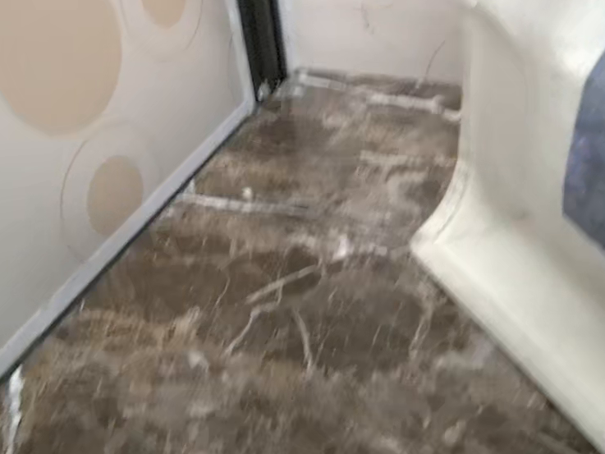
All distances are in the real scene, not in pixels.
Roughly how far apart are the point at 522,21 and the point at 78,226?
1.045ft

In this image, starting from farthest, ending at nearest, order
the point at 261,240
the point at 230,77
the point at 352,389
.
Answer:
the point at 230,77, the point at 261,240, the point at 352,389

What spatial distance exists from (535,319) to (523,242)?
1.36 inches

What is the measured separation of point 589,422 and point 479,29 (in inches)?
6.24

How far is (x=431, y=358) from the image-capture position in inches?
10.39

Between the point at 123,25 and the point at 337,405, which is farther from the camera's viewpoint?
the point at 123,25

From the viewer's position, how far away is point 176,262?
0.340 m

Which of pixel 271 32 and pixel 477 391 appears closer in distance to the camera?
pixel 477 391

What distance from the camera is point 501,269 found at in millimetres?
272

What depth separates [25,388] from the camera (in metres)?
0.285

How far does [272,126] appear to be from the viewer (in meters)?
0.445

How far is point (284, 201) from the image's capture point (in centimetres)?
37.0

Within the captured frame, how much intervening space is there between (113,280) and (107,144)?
116 mm

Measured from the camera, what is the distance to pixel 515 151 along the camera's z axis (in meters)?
0.229

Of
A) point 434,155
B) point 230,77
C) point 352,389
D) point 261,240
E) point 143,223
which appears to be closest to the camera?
point 352,389

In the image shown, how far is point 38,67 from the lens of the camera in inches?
13.56

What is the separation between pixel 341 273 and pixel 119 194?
203mm

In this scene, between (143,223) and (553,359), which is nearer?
(553,359)

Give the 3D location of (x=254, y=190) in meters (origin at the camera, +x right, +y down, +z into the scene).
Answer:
(-0.032, -0.025, 0.383)

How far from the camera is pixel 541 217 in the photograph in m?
0.225

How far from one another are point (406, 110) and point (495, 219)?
0.180m

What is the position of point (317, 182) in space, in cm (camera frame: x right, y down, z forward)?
(1.1, -3.0, 38.0)

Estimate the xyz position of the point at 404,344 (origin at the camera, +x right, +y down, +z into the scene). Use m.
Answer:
(0.051, 0.053, 0.272)
